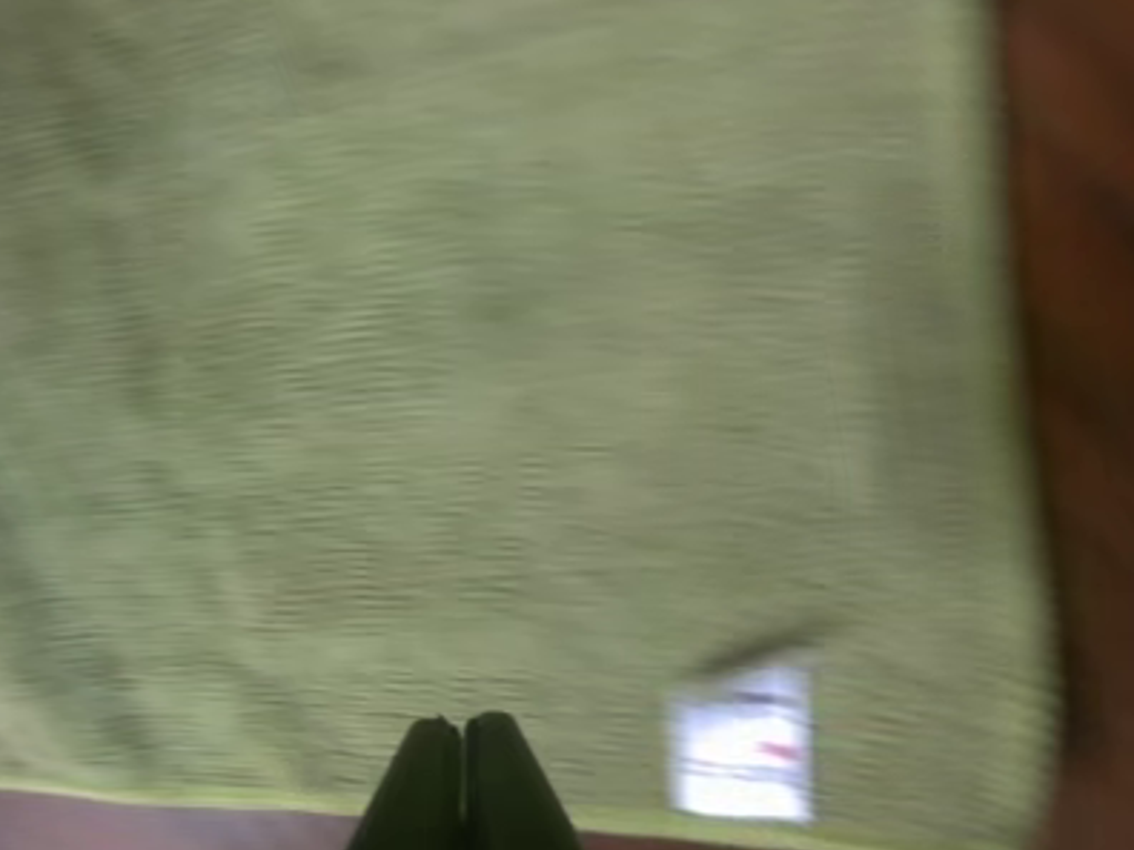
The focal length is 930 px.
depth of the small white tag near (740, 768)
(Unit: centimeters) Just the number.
17.2
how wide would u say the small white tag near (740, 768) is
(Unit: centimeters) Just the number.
2.4
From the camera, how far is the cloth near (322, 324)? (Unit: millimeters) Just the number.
178
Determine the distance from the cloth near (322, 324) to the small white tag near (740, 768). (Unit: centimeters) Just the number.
11.4
